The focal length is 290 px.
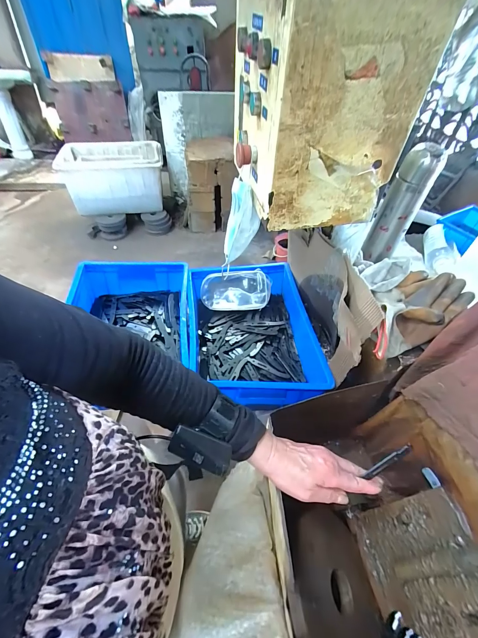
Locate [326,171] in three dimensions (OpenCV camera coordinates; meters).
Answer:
(0.131, -0.220, 0.427)

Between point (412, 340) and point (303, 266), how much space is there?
1.059 feet

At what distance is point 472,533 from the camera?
35.4cm

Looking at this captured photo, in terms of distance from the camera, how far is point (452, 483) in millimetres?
387

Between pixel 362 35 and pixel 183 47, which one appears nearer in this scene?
pixel 362 35

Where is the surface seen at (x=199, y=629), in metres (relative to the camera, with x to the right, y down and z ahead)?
(-0.057, 0.446, 0.411)

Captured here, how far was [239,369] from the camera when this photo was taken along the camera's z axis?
0.716 meters

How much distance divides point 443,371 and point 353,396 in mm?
140

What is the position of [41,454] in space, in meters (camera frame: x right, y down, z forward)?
(-0.126, 0.086, 0.182)

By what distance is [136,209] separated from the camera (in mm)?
2049

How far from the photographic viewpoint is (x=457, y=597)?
353 mm

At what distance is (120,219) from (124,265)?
1.488 m

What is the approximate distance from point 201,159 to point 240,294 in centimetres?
132.4

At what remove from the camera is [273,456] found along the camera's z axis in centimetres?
36.1

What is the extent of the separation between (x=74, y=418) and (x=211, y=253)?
184.1cm

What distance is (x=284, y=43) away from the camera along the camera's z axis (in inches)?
12.27

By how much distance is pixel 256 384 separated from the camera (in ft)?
1.888

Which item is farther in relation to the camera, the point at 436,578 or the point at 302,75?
the point at 436,578

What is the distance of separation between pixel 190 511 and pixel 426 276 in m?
1.063

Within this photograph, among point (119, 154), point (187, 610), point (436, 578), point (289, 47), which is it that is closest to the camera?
point (289, 47)

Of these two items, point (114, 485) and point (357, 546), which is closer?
point (114, 485)

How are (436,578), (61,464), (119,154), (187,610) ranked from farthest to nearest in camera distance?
(119,154), (187,610), (436,578), (61,464)

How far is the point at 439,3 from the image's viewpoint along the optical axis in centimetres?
30.4
